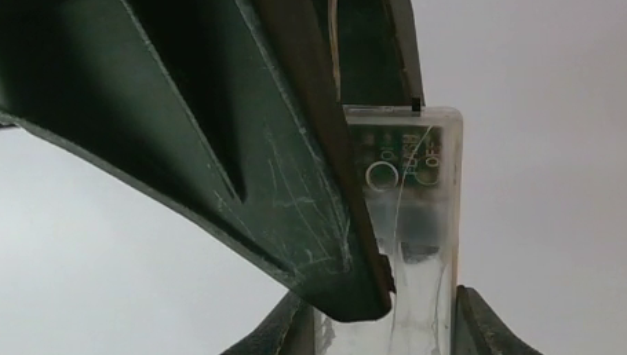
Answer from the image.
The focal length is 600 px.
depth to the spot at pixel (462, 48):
18 in
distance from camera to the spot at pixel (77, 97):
5 in
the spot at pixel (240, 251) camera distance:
5 in
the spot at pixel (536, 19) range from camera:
18 in
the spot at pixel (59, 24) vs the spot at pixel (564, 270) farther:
the spot at pixel (564, 270)
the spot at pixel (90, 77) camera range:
5 in
